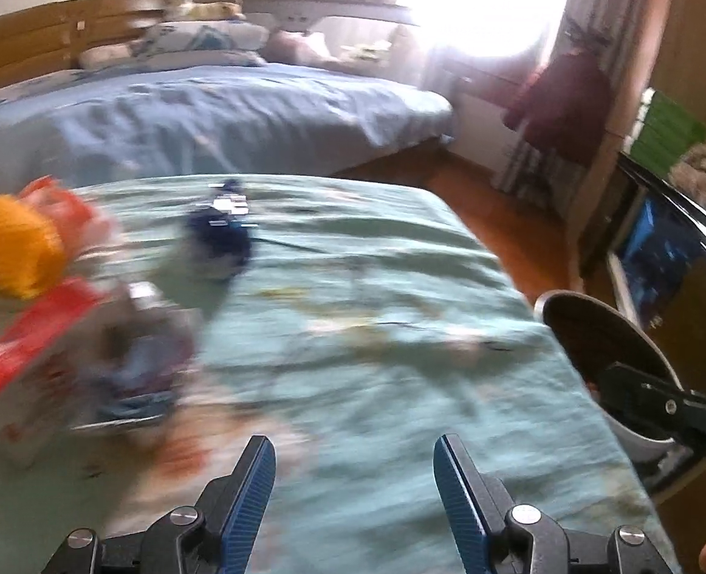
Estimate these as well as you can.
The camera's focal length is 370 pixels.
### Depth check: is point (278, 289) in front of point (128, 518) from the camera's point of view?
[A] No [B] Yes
[A] No

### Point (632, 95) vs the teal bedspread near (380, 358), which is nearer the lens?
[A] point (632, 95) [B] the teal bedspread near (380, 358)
[B] the teal bedspread near (380, 358)

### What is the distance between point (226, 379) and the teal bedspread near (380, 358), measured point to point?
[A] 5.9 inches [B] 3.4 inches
[B] 3.4 inches

